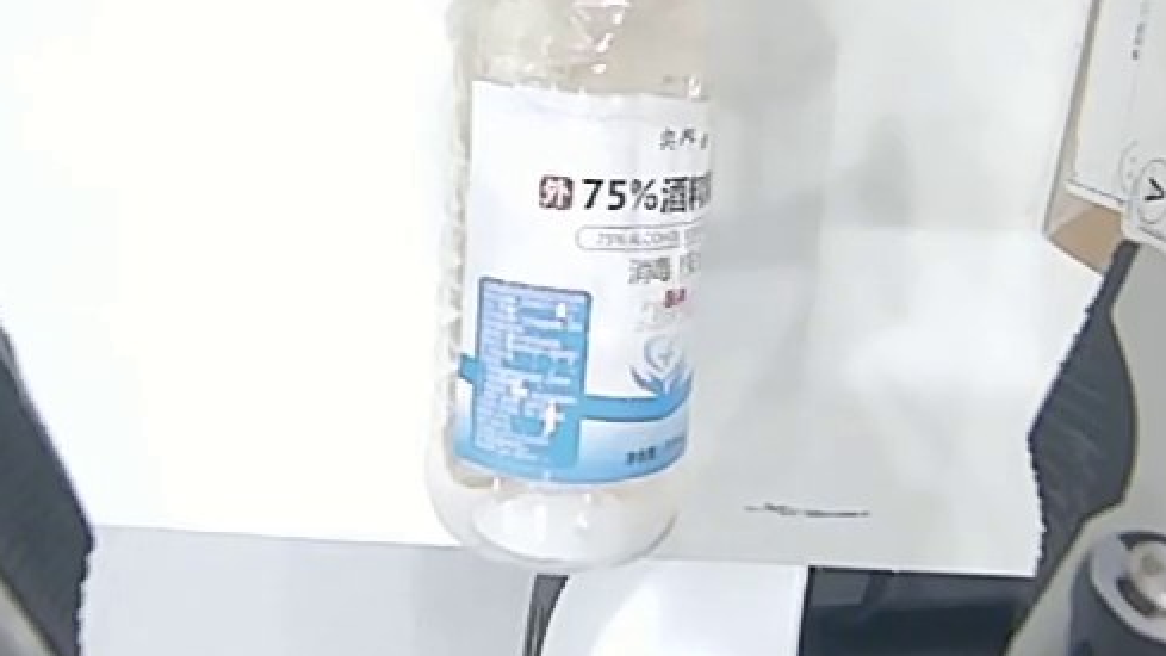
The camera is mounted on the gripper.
How long is the blue-and-white label physically?
A. 1.0 in
B. 3.5 in
C. 0.5 in
D. 1.9 in
Answer: B.
Edge to edge, how wide is the blue-and-white label?
A. 2.0 in
B. 1.2 in
C. 3.3 in
D. 0.7 in
Answer: A.
How far is the blue-and-white label from me, looking through this camera?
A. 20.6 in
B. 43.8 in
C. 9.7 in
Answer: C.
